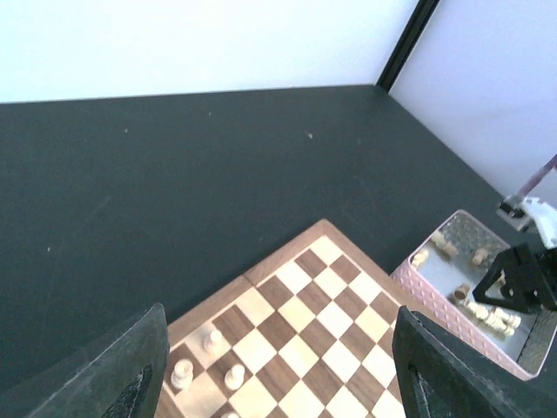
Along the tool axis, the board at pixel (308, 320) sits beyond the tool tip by 190 millimeters.
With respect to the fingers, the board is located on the right.
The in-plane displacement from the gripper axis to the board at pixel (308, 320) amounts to 26 millimeters right and 175 millimeters down.
